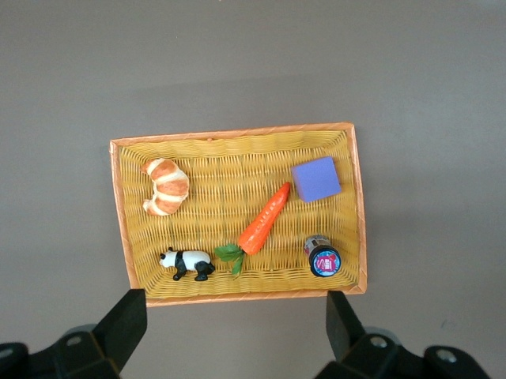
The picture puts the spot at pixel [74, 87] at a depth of 21.3 inches.
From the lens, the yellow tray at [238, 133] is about 19.1 inches away.
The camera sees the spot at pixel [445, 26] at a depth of 20.8 inches.
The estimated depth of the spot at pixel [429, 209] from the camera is 22.0 inches.
